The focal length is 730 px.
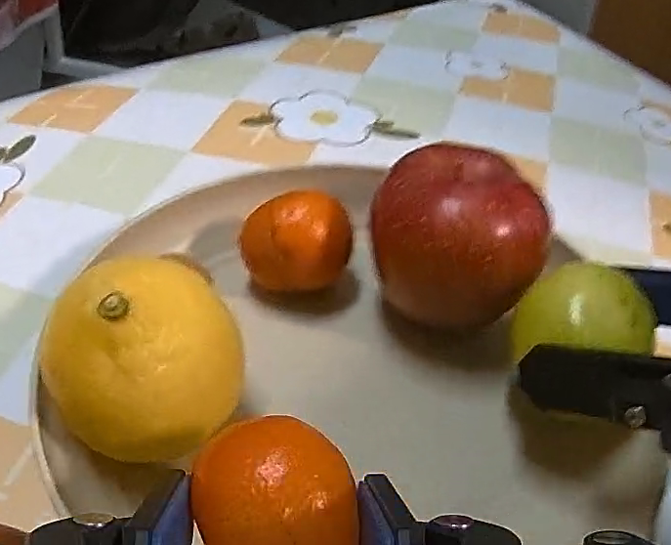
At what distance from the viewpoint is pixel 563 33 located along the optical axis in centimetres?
50.0

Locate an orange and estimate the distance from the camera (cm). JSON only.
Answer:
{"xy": [273, 509], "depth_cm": 13.6}

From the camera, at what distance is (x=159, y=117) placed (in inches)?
14.25

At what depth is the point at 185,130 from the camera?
0.35m

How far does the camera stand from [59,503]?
170 mm

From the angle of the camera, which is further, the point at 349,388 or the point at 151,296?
the point at 349,388

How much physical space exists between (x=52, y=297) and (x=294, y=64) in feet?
0.72

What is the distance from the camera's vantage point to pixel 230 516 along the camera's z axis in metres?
0.14

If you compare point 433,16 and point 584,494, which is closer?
point 584,494

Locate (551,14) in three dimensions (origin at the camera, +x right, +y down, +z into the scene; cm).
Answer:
(41.9, -49.7, 130.4)

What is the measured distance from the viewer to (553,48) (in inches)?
18.56

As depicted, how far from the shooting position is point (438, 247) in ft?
0.72

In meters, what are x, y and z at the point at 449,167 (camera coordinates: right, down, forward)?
(0.036, -0.033, 0.229)

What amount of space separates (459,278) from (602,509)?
8.3cm

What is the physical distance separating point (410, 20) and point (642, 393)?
381mm

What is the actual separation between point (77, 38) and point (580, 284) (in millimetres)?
1306

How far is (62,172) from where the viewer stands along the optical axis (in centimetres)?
32.0

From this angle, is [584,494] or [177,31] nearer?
[584,494]

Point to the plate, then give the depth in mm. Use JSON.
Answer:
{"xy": [384, 399], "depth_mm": 232}
